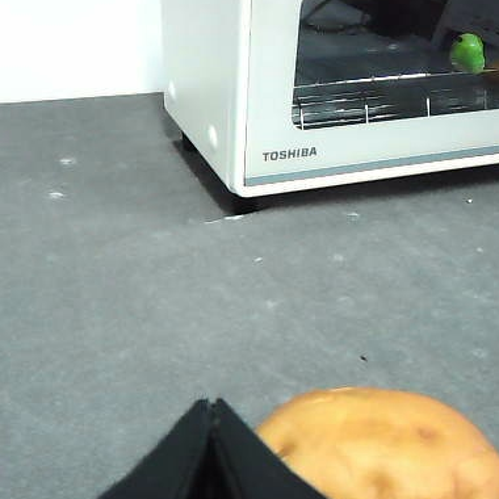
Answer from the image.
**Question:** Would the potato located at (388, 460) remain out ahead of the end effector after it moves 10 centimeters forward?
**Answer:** no

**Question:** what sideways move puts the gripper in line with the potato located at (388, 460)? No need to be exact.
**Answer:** right by 2 inches

